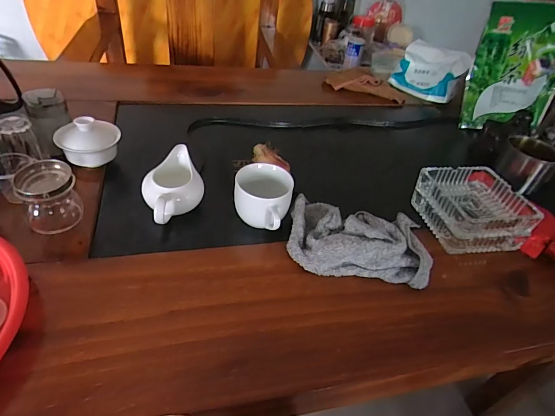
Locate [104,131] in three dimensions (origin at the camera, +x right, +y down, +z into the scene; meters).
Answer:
(-0.253, -0.112, 0.523)

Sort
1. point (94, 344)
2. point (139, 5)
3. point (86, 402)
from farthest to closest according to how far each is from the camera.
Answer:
point (139, 5)
point (94, 344)
point (86, 402)

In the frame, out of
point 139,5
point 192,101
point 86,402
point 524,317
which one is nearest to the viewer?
point 86,402

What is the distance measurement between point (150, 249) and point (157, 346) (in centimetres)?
14.7

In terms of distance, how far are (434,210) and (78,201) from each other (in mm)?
480

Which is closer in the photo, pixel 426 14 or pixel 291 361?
pixel 291 361

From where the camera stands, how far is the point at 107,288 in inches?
15.38

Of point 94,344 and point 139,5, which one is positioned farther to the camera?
point 139,5

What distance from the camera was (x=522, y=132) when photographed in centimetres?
66.3

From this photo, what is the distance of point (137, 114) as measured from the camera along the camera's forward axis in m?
0.687

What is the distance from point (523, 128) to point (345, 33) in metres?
1.027

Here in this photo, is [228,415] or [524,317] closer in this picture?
[228,415]

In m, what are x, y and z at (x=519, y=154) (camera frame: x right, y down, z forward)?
(0.414, -0.091, 0.612)

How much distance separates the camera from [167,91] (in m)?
0.755

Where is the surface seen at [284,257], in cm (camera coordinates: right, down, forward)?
(0.8, 6.4, 46.1)

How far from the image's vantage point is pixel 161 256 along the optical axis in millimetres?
435

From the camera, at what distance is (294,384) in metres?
0.342

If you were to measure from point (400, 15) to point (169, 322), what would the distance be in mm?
1756

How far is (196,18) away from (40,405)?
1373mm

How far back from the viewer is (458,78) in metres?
0.833

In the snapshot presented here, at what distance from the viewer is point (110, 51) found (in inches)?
55.23

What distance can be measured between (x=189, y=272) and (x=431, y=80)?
0.753 metres

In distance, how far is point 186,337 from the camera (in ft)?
1.191
